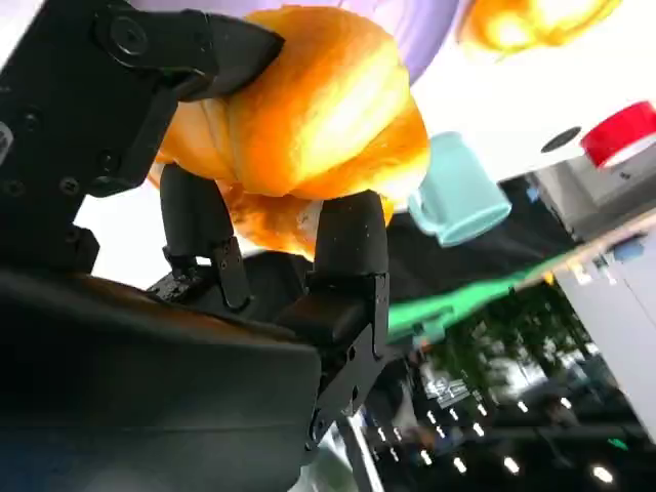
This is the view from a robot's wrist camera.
estimated depth of the spot at (526,472):
12.5 feet
Distance (the spot at (653,338), the spot at (392,477)):
9.4 feet
the spot at (575,454) → the spot at (515,377) length:
3.4 feet
the spot at (515,377) range from camera:
11.9 feet
the spot at (448,388) depth from viewpoint:
12.5 feet
depth at the spot at (653,338):
6.2 feet
range to the spot at (392,477):
12.8 feet
